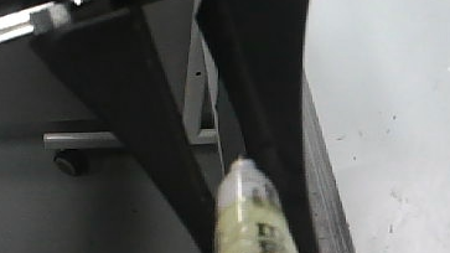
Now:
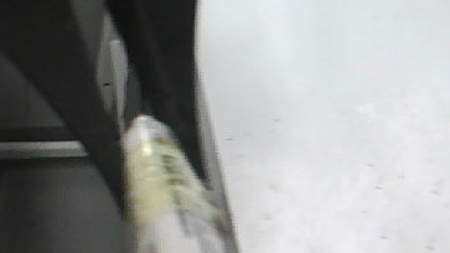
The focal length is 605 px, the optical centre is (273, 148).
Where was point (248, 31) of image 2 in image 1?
[356, 14]
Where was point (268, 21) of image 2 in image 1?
[379, 2]
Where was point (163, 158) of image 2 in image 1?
moved
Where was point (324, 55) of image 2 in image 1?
[449, 39]
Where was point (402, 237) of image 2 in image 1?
out of view
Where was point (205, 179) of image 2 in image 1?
moved
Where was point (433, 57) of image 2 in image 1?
out of view
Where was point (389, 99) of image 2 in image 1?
out of view
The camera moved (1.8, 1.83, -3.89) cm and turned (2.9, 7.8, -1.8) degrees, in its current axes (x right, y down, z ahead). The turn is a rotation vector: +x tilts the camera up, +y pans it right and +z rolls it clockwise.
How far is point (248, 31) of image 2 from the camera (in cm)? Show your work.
In image 1: (356, 14)
Lens distortion: small
Without the rotation = (356, 14) rotated by (-2.9, -7.8, 1.8) degrees = (276, 48)
Parallax in x = 276 − 248 = 28 px
Pixels from centre = 276 − 273 = 3 px
Depth = (focal length × move right − pixels from centre × move ahead) ÷ parallax = (605 × 1.8 − 3 × (-3.89)) ÷ 28 = (1089 − (-11.67)) ÷ 28 = 1100.67 ÷ 28 = 39.3 cm
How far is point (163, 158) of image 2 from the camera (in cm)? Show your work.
In image 1: it moved, so can't triangulate
Estimated depth ≈ 16.7 cm
